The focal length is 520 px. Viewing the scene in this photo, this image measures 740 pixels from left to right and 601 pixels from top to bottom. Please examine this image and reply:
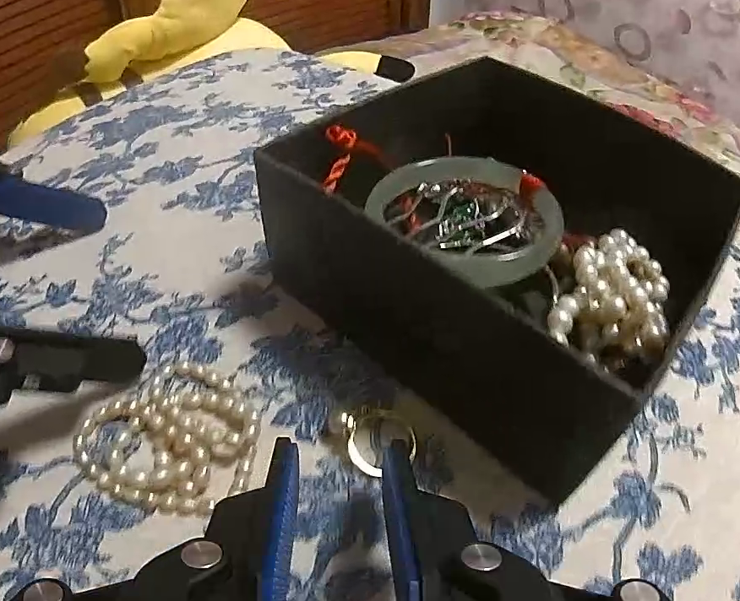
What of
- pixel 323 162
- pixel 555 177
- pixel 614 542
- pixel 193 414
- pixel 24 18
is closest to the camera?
pixel 614 542

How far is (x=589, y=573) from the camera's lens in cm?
11.9

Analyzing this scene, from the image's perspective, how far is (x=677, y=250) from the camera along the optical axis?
18.3 centimetres

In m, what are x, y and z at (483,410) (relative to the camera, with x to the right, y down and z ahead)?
(0.031, 0.029, 0.135)

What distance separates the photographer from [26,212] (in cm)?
18.6

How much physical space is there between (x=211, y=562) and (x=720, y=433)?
0.547 feet

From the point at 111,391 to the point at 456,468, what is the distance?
11.5 cm

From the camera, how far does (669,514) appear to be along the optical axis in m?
0.130

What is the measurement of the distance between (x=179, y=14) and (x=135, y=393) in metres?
0.541

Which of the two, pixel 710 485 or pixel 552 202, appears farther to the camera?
pixel 552 202

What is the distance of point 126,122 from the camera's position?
0.297 metres

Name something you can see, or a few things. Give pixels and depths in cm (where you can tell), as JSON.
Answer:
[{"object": "black box", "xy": [428, 342], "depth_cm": 13.7}, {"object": "red cord", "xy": [338, 155]}, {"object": "loose pearl necklace", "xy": [165, 435]}, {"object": "green bangle", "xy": [512, 266]}]

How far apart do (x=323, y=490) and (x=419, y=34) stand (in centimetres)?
121.0

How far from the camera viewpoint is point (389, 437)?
0.491 ft

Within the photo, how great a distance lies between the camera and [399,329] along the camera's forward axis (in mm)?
145

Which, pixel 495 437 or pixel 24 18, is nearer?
pixel 495 437

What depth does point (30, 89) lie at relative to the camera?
0.667 metres

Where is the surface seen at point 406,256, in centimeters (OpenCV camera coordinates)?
(0.9, -1.1, 12.4)
